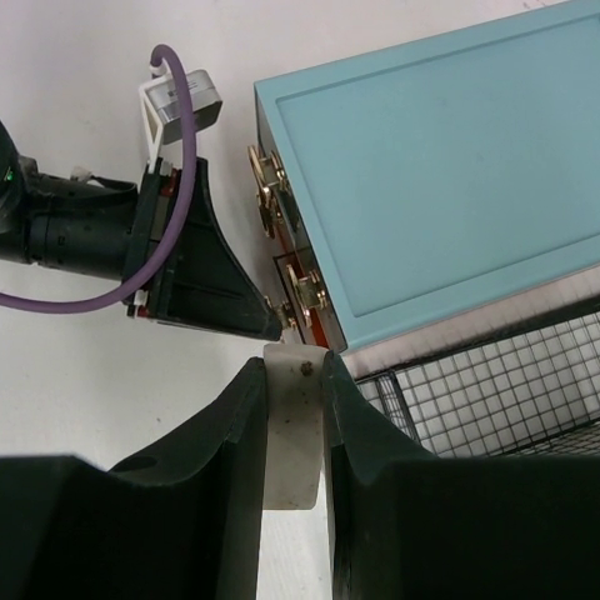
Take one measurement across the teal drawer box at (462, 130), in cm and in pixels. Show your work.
True size: about 15.9 cm
Edge pixels: (429, 38), (519, 290)
Apparent size = sqrt((519 - 429)^2 + (290 - 38)^2) = 268 px
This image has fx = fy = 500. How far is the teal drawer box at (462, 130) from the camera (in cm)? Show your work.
Distance = focal length * true size / apparent size = 500 * 15.9 / 268 = 29.7 cm
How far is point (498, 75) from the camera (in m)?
0.295
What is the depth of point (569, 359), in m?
0.419
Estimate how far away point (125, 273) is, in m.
0.277
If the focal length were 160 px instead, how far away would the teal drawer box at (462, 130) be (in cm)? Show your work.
Distance = focal length * true size / apparent size = 160 * 15.9 / 268 = 9.5 cm
